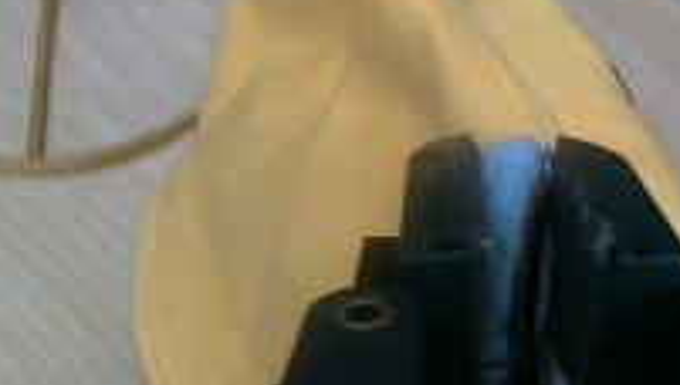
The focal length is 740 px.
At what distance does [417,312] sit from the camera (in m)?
0.07

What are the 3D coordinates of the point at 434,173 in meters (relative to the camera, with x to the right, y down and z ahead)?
(0.012, -0.002, 0.092)

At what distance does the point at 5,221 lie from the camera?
0.859 feet

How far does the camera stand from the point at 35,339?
0.24 m

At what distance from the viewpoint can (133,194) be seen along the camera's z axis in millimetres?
272

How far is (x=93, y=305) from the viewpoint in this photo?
0.828 feet

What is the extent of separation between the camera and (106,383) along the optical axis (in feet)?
0.79

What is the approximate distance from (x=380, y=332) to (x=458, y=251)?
1.4 cm

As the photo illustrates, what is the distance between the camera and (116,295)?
0.26 meters

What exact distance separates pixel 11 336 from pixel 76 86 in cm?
9.5

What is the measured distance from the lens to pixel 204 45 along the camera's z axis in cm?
30.5

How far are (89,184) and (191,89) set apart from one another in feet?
0.17

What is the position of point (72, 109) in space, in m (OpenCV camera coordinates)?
(-0.097, -0.031, 0.284)

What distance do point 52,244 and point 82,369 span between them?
1.74 inches

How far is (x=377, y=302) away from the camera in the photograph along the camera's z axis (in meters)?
0.07

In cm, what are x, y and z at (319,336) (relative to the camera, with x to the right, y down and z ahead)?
(-0.2, 1.3, 6.8)
